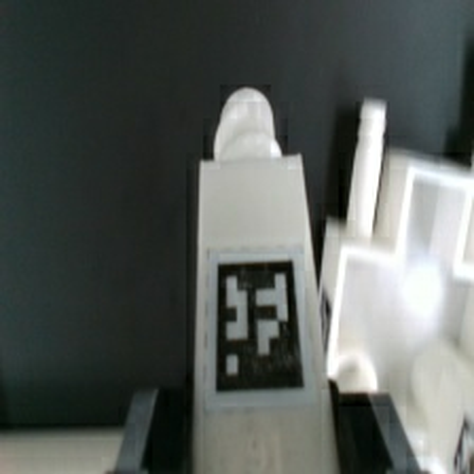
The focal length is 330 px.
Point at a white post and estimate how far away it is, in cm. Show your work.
Position in the image: (367, 161)
Edges: (353, 167), (380, 170)
Size in the image = √((380 − 353)² + (170 − 167)²) = 27 px
Actual size ≈ 1.6 cm
Depth = focal length × actual size ÷ size in the image = 330 × 1.6 ÷ 27 = 19.6 cm
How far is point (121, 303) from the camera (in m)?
0.221
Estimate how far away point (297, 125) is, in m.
0.210
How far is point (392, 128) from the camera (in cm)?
21.2
